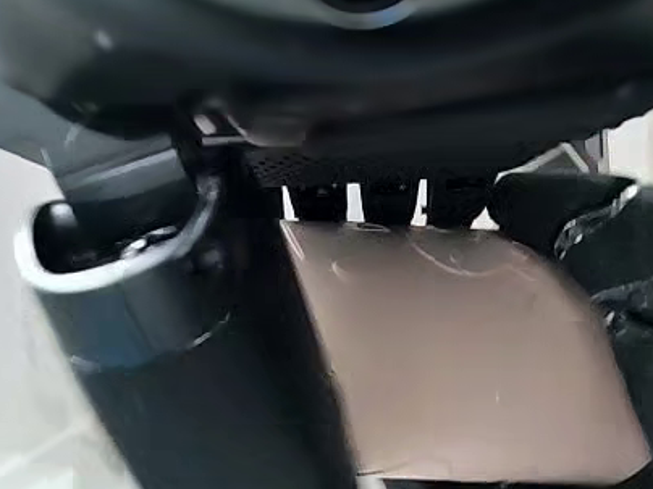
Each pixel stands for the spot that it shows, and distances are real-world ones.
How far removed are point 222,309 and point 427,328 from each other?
0.118ft

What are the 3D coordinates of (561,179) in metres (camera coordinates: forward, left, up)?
(0.088, -0.041, 0.011)

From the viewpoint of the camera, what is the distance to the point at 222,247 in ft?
0.21

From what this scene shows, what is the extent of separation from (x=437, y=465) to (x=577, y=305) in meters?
0.04

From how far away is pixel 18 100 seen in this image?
6.3 centimetres

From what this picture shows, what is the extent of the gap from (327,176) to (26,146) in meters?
0.04

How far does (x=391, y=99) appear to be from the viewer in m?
0.06

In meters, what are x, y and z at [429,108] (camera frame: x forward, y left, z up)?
(0.065, -0.013, 0.017)

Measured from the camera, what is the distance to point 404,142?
68 millimetres

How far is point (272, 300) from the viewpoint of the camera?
0.07 meters

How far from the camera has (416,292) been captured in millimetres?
82

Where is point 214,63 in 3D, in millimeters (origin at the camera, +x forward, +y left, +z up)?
(59, 13, 20)

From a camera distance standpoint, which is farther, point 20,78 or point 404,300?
point 404,300

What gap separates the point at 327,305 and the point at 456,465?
0.116ft

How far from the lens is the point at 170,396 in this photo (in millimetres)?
62

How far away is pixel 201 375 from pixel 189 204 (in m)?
0.02

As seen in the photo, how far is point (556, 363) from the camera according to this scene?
7.8cm

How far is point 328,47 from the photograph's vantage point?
59 millimetres

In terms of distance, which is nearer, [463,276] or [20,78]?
[20,78]
